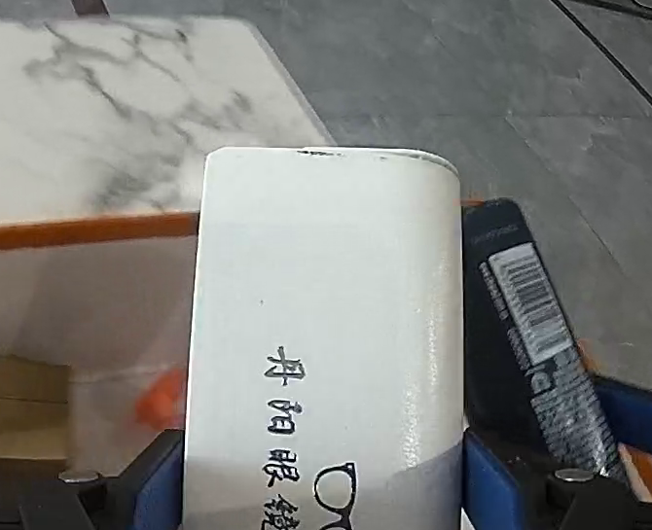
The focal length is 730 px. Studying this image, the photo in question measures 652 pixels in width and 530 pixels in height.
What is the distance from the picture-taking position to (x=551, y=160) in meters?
1.505

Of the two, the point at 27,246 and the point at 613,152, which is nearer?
the point at 27,246

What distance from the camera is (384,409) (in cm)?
13.0

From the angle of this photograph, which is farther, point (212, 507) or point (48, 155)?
point (48, 155)

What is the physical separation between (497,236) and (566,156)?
147.2 cm

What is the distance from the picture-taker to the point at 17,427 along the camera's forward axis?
0.241 meters

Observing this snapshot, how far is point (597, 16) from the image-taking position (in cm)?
233.9

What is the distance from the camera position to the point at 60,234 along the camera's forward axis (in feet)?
0.779

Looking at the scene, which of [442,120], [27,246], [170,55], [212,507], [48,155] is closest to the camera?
[212,507]

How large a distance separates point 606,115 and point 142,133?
1629mm

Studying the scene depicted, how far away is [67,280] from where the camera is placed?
257mm

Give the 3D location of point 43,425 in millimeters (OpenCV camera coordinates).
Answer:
(-103, 58, 246)

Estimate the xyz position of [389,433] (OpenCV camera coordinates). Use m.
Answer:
(0.011, 0.030, 0.128)

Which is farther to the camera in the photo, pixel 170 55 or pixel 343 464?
pixel 170 55

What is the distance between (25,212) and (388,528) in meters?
0.315

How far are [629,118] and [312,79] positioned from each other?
1.019 m

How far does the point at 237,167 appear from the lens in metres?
0.145

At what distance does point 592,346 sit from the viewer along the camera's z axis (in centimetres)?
117.1

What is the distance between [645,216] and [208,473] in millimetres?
1604

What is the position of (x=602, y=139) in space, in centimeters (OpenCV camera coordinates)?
(68.3, -31.1, 168.8)

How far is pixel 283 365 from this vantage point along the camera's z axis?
0.435 feet

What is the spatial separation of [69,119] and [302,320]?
351 millimetres

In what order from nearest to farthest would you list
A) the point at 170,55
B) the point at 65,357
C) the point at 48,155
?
the point at 65,357, the point at 48,155, the point at 170,55
